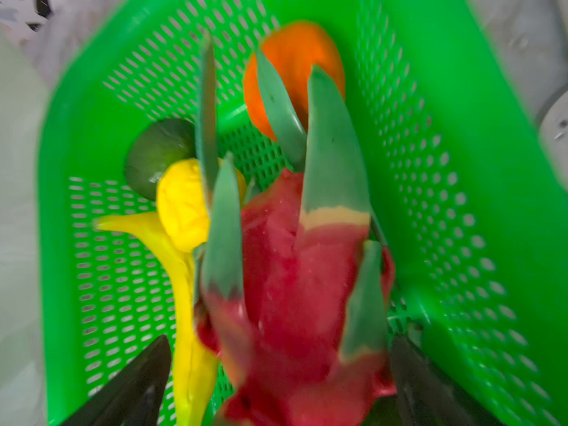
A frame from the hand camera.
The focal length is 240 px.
For a time-of-flight sensor at the lens, would the dragon fruit at (294, 278) or the dark green fruit at (164, 145) return its echo earlier? Answer the dragon fruit at (294, 278) or the dark green fruit at (164, 145). -> the dragon fruit
If the dragon fruit at (294, 278) were spun around to face directly toward the dark green fruit at (164, 145), which side of the picture would it be facing, left or right? -> left
If this photo were flipped top to bottom, would the dark green fruit at (164, 145) appear to the left or right of the dragon fruit at (294, 278)? -> left
Which of the dark green fruit at (164, 145) or the dragon fruit at (294, 278) could the wrist camera touch with a shorter straight move? -> the dragon fruit
